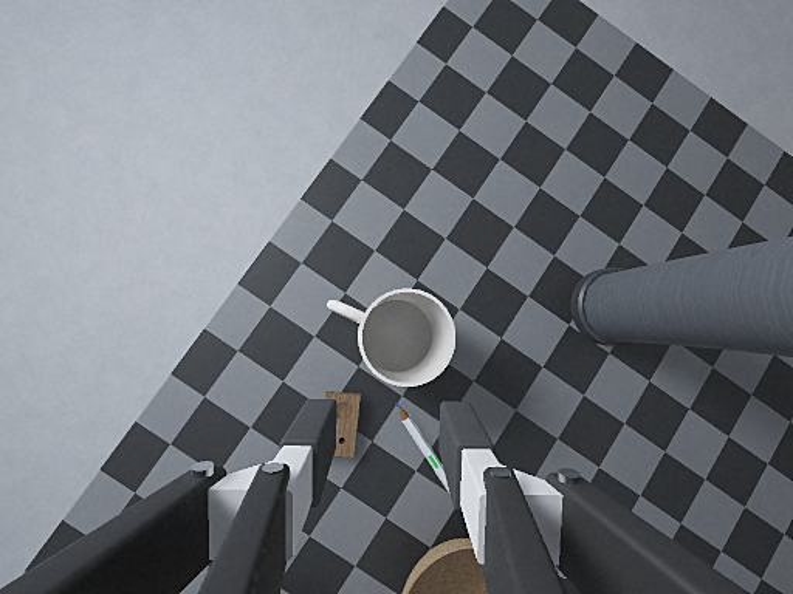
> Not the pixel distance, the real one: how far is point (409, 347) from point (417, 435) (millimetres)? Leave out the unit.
95
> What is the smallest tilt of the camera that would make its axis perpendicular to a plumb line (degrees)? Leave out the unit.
83
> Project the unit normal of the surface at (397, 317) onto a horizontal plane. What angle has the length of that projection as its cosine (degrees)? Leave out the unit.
90
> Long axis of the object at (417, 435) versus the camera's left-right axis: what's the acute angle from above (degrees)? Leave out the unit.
57
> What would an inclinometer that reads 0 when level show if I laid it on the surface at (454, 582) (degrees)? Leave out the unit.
0
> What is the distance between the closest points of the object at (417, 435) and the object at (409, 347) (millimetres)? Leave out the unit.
30
